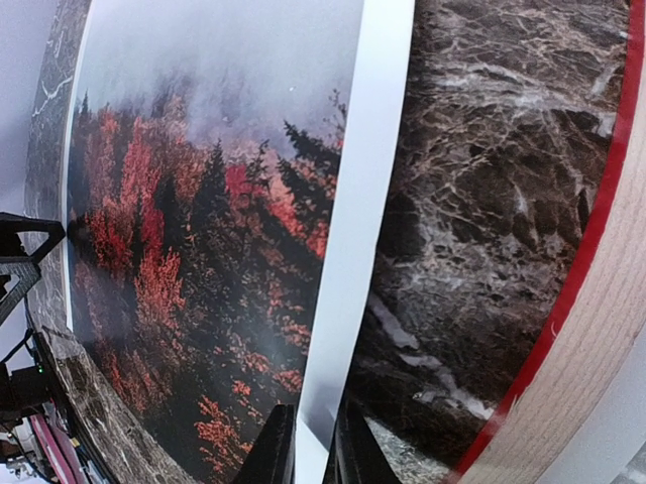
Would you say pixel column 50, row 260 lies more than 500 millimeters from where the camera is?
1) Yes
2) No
2)

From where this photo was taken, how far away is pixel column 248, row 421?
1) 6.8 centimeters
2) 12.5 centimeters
2)

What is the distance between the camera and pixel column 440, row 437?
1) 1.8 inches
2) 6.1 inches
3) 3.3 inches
3)

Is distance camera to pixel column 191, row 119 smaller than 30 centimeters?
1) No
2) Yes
2)

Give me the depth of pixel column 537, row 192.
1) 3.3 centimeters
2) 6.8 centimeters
2)

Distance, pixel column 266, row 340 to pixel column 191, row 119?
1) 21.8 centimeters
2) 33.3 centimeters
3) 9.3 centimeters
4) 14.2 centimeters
3)

